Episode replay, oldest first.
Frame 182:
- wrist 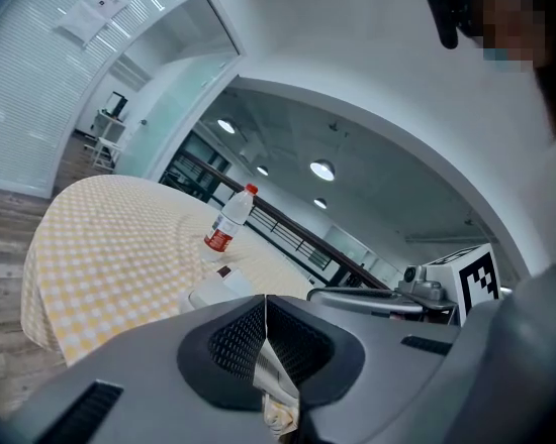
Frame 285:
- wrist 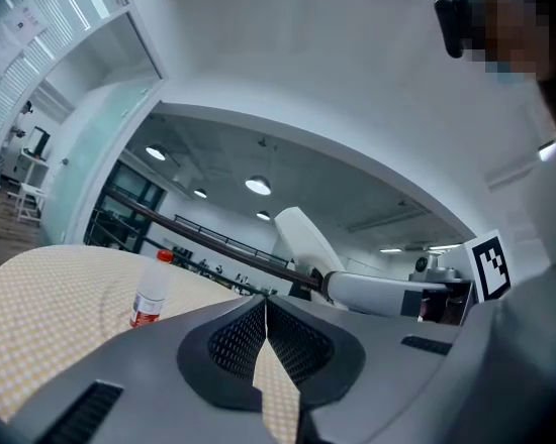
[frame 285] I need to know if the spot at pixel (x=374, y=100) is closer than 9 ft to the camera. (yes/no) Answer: Yes
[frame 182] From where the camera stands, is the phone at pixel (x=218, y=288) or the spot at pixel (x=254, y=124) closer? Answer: The phone at pixel (x=218, y=288)
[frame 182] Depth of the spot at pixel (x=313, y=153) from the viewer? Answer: 14.6 ft
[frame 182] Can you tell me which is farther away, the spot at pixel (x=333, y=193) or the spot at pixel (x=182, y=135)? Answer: The spot at pixel (x=333, y=193)
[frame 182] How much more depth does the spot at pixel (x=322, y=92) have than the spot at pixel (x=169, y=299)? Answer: 3.1 ft
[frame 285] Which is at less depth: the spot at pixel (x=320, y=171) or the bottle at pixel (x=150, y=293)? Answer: The bottle at pixel (x=150, y=293)
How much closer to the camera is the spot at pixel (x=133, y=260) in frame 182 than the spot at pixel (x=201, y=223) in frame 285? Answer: 18.1 ft
